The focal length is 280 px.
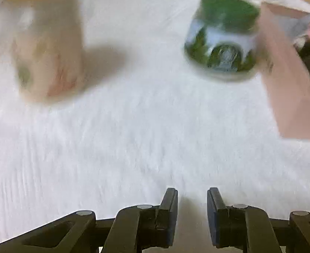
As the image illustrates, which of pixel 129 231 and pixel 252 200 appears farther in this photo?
pixel 252 200

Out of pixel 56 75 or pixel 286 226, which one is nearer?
pixel 286 226

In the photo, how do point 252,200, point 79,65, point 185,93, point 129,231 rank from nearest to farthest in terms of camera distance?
point 129,231
point 252,200
point 79,65
point 185,93

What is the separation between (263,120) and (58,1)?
0.708 feet

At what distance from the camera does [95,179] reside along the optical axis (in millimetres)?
197

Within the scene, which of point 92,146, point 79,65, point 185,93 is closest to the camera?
point 92,146

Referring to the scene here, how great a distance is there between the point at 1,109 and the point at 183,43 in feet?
0.77

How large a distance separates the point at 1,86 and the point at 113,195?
0.612 feet

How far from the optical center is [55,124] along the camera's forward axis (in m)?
0.24

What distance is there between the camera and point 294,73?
0.22 m

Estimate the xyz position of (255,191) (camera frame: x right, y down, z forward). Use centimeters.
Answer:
(7.5, 4.9, 19.5)

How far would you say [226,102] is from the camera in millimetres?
272

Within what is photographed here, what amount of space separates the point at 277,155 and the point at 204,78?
0.12m

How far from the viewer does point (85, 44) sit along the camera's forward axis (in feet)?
1.11

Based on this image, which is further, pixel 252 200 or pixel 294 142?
pixel 294 142

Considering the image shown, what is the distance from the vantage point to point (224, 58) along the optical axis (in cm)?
27.2

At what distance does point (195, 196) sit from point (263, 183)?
0.187 ft

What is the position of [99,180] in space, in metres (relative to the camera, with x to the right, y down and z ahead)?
(-0.041, 0.039, 0.197)

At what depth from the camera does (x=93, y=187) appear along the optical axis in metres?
0.19

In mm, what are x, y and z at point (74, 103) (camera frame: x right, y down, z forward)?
(-77, -22, 257)

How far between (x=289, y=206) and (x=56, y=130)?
201mm

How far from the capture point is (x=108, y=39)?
351mm

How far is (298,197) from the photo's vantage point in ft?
0.63
